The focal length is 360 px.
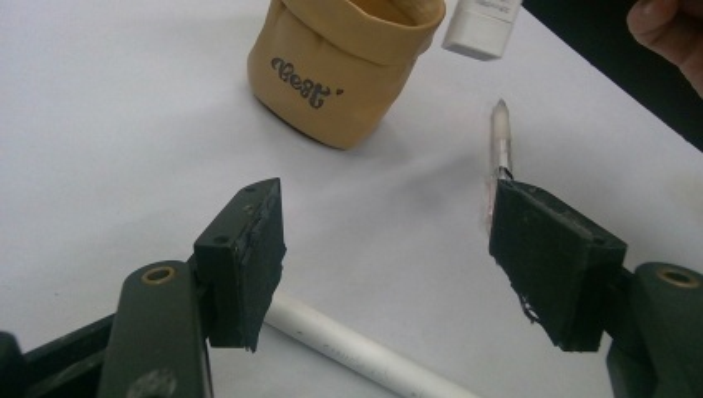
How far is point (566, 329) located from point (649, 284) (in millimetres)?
19

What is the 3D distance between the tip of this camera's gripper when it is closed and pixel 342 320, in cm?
6.1

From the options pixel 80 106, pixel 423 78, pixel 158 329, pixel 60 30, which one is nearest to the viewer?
pixel 158 329

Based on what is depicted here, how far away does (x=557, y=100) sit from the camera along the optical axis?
1.106 feet

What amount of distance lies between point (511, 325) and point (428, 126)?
134mm

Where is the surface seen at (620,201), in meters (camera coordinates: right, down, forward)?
(0.205, 0.002, 0.271)

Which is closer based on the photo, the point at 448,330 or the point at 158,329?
the point at 158,329

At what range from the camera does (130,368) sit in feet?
0.157

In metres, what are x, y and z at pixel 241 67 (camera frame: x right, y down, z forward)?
(-0.067, -0.080, 0.217)

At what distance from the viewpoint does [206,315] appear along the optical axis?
0.228 ft

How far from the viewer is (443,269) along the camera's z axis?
179 mm

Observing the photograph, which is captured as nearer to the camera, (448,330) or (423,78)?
(448,330)

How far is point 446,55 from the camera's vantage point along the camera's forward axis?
31.5cm

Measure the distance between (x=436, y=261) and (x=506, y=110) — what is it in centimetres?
15.5

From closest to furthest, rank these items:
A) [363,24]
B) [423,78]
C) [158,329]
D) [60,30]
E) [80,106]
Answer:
[158,329], [363,24], [80,106], [60,30], [423,78]

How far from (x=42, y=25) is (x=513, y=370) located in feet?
0.938

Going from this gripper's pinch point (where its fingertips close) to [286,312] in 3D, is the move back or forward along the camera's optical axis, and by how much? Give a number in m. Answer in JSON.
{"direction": "forward", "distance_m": 0.021}

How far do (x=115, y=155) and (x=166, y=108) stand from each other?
1.46 inches

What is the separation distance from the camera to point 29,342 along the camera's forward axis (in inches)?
4.34

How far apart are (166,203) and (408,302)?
0.113m

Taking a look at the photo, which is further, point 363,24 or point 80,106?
point 80,106

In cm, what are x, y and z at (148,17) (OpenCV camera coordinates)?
(-12.2, -11.0, 21.5)

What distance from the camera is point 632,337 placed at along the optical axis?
0.063 meters

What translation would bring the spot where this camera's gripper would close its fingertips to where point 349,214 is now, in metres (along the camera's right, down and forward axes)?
(-0.011, 0.006, 0.068)

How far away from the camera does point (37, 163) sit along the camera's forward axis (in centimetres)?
14.3

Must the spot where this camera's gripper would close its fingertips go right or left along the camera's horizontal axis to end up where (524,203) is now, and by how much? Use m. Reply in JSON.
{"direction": "right", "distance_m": 0.033}

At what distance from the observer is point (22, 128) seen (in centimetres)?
14.9
